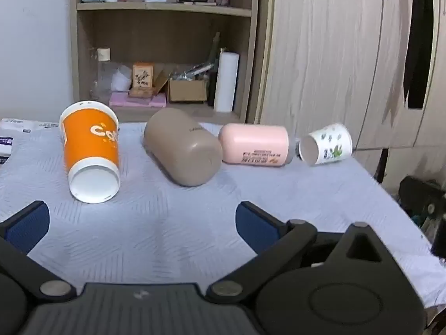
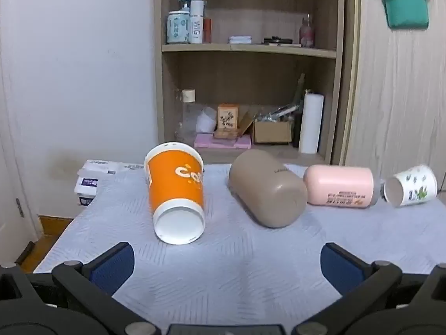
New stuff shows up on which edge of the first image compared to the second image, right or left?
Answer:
Right
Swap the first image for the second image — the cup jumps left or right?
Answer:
Right
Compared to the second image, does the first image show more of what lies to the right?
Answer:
Yes
